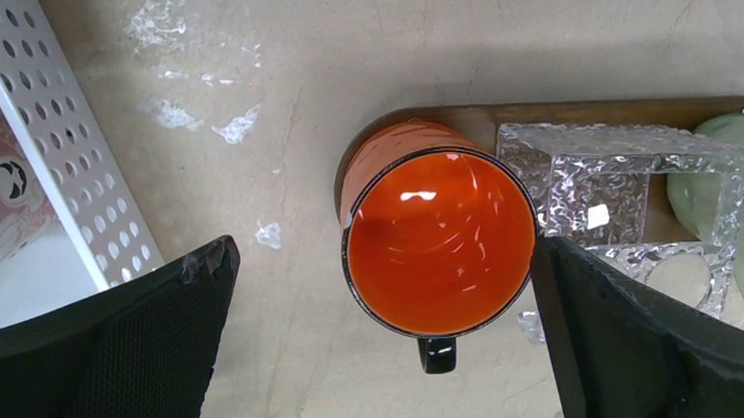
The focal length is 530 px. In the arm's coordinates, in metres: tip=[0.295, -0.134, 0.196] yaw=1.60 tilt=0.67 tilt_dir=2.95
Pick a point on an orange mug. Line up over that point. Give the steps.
Orange mug: pixel (439, 222)
Where the gripper would land: (374, 188)
Error right in the image ≈ 0.044 m
Error up in the image ≈ -0.040 m
Image right, in the arm's axes = (cos(yaw), sin(yaw)) = (cos(1.60), sin(1.60)) = (-0.029, 1.000)
Image up, in the arm's axes = (-sin(yaw), cos(yaw)) = (-1.000, -0.029)
Move = error right × image right + error up × image up = 0.044 × (-0.029, 1.000) + (-0.040) × (-1.000, -0.029) = (0.039, 0.045) m
Goal = tip + move = (0.295, -0.134) + (0.039, 0.045) = (0.334, -0.089) m
Distance to move = √(0.039² + 0.045²) = 0.060 m
Lined up already (within 0.02 m)? 0.060 ≥ 0.02, so no
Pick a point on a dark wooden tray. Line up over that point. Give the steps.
Dark wooden tray: pixel (680, 112)
Where the gripper would land: (374, 188)
Error right in the image ≈ 0.198 m
Error up in the image ≈ 0.022 m
Image right, in the arm's axes = (cos(yaw), sin(yaw)) = (cos(1.60), sin(1.60)) = (-0.029, 1.000)
Image up, in the arm's axes = (-sin(yaw), cos(yaw)) = (-1.000, -0.029)
Move = error right × image right + error up × image up = 0.198 × (-0.029, 1.000) + 0.022 × (-1.000, -0.029) = (-0.028, 0.197) m
Goal = tip + move = (0.295, -0.134) + (-0.028, 0.197) = (0.267, 0.063) m
Distance to move = √((-0.028)² + 0.197²) = 0.199 m
Lined up already (within 0.02 m)? 0.199 ≥ 0.02, so no
